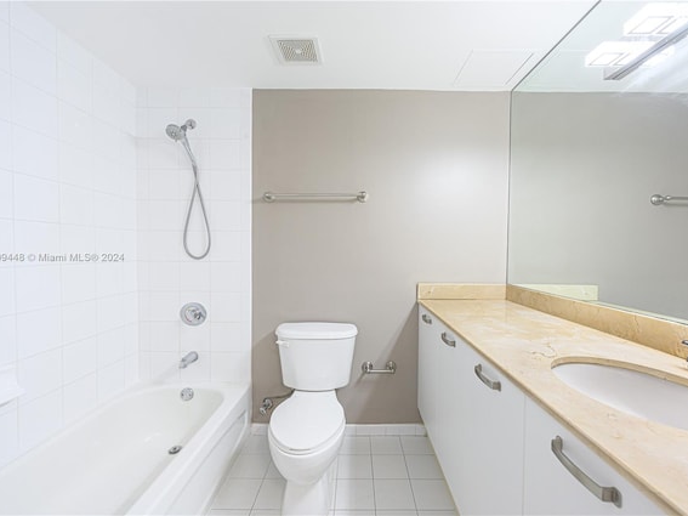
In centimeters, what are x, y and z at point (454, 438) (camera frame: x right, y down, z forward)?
(43, 70, 126)

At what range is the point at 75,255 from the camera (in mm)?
1583

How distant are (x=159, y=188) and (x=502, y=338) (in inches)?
76.7

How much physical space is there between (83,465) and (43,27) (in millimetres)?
1869

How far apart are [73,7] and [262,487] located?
219cm

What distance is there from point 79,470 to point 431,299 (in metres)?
1.86

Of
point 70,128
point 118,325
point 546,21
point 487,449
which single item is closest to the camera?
point 487,449

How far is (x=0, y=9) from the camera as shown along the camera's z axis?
1.25 metres

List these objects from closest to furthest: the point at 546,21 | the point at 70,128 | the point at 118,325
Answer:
the point at 546,21 < the point at 70,128 < the point at 118,325

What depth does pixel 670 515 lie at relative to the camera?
0.39 m

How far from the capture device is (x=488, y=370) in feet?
3.17

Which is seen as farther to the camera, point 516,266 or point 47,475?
point 516,266

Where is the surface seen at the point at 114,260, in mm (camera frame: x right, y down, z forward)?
(-1227, 13, 1830)

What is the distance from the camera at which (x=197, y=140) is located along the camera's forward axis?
195 centimetres

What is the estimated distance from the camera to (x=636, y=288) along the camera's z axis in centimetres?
118

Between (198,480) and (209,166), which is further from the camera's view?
(209,166)

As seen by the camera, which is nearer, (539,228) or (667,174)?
(667,174)

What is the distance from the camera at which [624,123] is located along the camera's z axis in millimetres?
1252

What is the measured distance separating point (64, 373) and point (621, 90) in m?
2.61

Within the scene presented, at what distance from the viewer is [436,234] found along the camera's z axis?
1931mm

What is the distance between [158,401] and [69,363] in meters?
0.51

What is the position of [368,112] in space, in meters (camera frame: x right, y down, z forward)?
(0.15, -0.85, 1.92)

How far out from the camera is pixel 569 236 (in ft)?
5.11
